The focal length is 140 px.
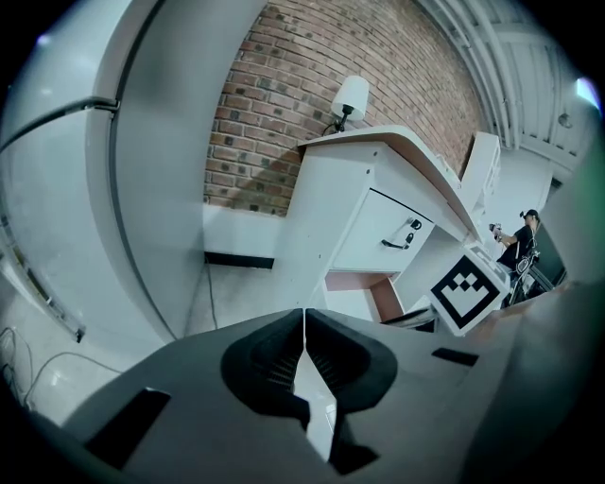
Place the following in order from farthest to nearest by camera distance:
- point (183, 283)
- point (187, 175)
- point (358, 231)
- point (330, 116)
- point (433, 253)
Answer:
point (433, 253), point (330, 116), point (183, 283), point (187, 175), point (358, 231)

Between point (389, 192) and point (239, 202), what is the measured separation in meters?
0.71

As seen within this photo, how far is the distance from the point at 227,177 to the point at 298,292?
0.64 meters

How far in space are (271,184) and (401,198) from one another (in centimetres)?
63.1

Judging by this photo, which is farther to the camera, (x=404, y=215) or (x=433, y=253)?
(x=433, y=253)

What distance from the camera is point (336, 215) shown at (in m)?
0.32

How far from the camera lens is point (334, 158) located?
35.4 cm

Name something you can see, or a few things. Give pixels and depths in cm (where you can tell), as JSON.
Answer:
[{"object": "brick wall", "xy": [284, 105]}, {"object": "drawer", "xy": [364, 288], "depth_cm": 53.9}]

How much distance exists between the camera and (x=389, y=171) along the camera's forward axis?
23.3 centimetres

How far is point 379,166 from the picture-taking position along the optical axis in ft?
0.73

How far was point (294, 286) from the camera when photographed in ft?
1.65

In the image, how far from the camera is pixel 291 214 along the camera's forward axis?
0.68m

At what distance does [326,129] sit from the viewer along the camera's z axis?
63.4 cm

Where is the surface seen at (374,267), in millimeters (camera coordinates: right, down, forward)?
(201, 76, 376)

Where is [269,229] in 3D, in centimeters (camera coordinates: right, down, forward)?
(-19.8, -7.0, 83.5)

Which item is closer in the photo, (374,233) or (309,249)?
(374,233)

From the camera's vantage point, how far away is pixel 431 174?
0.23 m

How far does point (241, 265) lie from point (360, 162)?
85.8 cm
